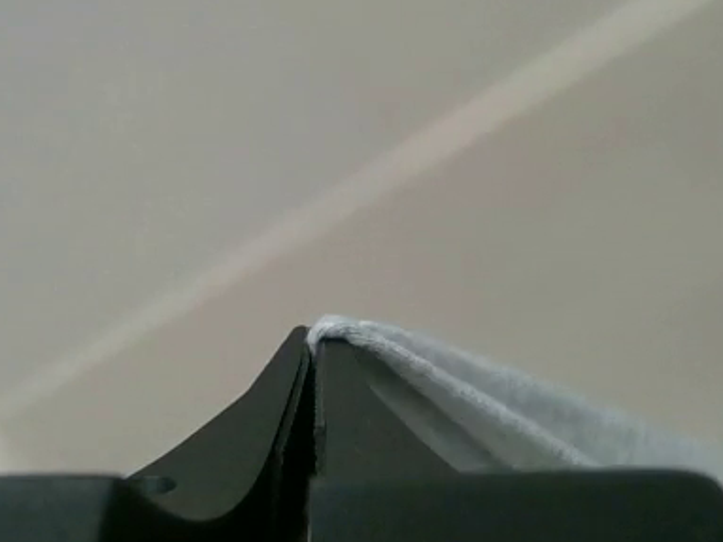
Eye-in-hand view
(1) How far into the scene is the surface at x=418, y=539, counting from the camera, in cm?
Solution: 3.3 cm.
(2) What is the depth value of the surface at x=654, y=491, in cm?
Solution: 3.5 cm.
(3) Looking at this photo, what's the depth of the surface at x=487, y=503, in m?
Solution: 0.035 m.
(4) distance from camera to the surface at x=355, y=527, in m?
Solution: 0.034 m.
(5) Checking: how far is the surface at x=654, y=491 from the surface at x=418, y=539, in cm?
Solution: 1.2 cm.
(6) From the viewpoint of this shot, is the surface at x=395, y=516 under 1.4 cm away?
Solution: No.
